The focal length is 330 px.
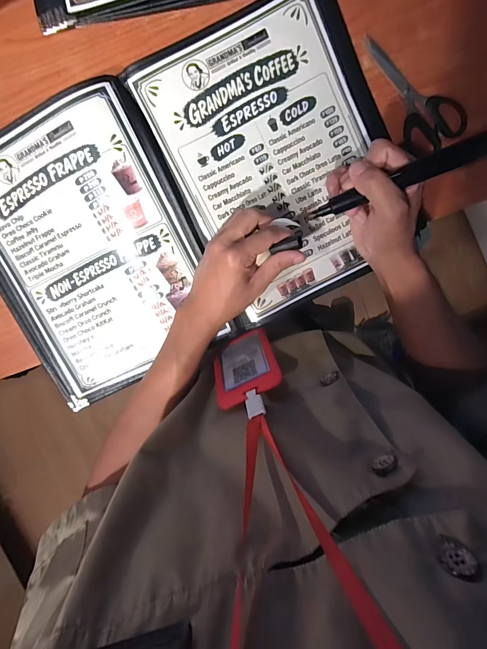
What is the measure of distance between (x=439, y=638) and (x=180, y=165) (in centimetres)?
39.4

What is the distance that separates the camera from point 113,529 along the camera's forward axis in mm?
251

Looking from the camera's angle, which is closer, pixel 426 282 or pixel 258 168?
pixel 426 282

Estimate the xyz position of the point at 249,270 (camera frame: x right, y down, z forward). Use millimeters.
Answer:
(6, -55, 321)

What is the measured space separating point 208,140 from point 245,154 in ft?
0.145

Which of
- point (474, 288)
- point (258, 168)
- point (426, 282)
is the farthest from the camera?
point (474, 288)

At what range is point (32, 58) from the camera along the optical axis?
0.338m

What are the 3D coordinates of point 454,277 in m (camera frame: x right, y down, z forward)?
(0.914, -0.213, 1.465)

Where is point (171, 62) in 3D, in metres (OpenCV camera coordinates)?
(-0.077, -0.281, 0.328)

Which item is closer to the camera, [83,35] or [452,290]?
[83,35]

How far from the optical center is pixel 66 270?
0.381 m

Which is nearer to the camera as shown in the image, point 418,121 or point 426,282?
point 426,282

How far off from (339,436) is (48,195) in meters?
0.378

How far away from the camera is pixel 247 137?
1.161ft

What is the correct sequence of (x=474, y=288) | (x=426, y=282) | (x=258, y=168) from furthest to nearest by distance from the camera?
1. (x=474, y=288)
2. (x=258, y=168)
3. (x=426, y=282)

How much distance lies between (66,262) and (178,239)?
13.7cm

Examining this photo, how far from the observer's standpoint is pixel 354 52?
1.140 feet

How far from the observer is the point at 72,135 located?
1.065ft

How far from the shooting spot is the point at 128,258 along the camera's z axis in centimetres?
36.9

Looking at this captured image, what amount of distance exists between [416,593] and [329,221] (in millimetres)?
324

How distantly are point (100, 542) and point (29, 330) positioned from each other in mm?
271

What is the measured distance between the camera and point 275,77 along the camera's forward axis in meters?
0.340

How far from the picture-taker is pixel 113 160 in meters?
0.334
